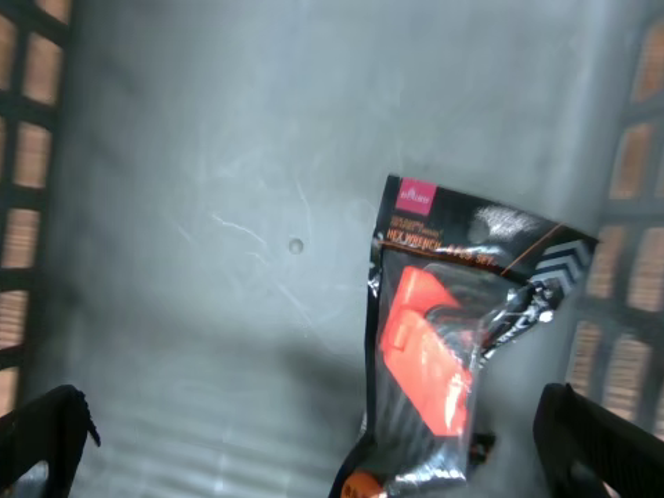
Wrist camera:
> How much more forward travel do the fingers need to be level with the hex wrench set package at (x=479, y=264)?
8.8 cm in the pointing direction.
> Does the hex wrench set package at (x=479, y=264) appear on the left or right relative to the tool tip?
My answer: right.
